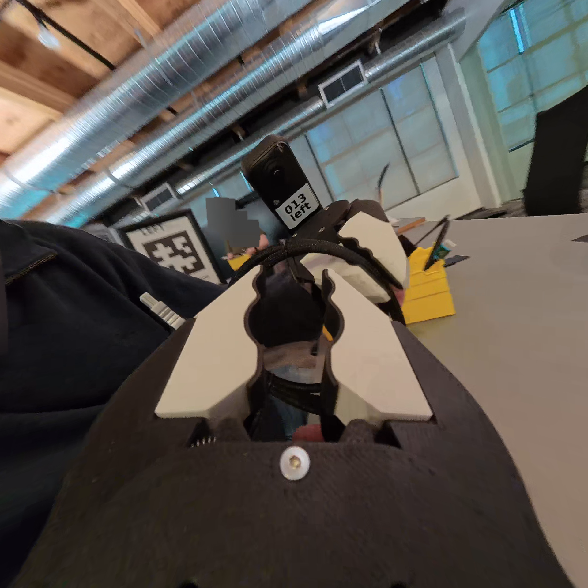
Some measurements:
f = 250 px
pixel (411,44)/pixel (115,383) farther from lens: Pixel (411,44)
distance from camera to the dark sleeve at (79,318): 26.6 cm
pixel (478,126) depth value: 412.6 cm
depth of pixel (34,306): 24.2 cm
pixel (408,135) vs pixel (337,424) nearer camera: Pixel (337,424)
